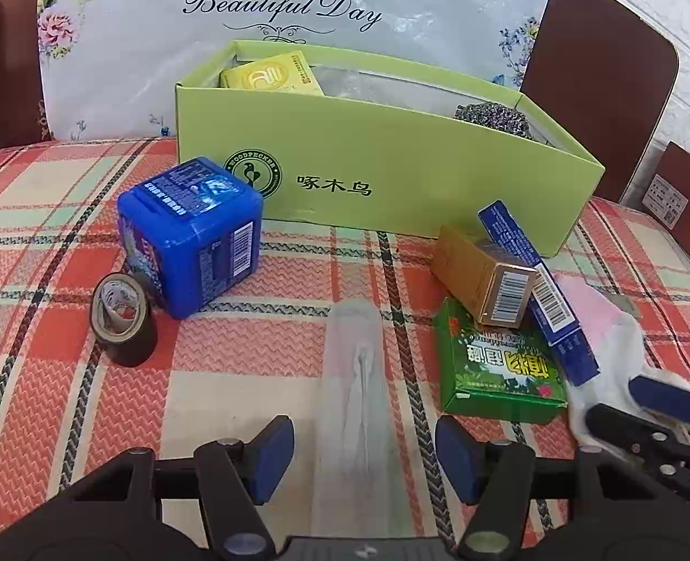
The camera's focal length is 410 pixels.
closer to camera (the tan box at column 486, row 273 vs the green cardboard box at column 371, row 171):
tan box
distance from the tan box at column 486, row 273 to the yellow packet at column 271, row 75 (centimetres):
21.6
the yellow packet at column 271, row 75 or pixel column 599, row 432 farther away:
yellow packet at column 271, row 75
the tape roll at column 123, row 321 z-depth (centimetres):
16.4
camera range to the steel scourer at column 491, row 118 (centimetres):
29.0
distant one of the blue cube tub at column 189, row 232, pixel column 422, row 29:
pixel column 422, row 29
